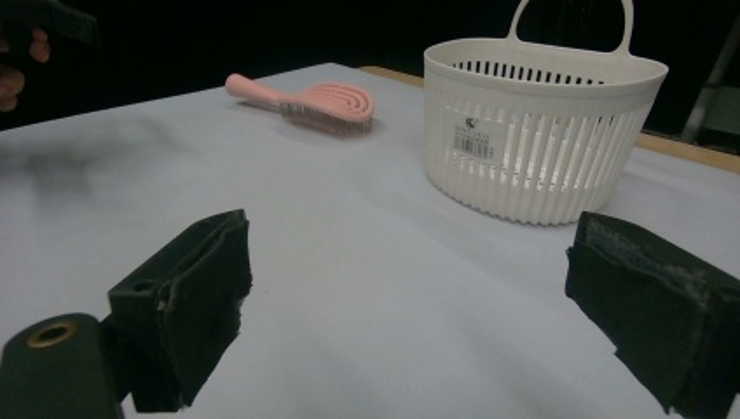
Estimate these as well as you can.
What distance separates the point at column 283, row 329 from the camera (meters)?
Maybe 0.202 m.
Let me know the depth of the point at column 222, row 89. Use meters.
About 0.576 m from the camera.
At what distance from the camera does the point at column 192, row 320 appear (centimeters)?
6.6 cm.
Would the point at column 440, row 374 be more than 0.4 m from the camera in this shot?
no
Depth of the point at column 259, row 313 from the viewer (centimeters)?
21.2 cm.
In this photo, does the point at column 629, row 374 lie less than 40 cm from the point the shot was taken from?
yes
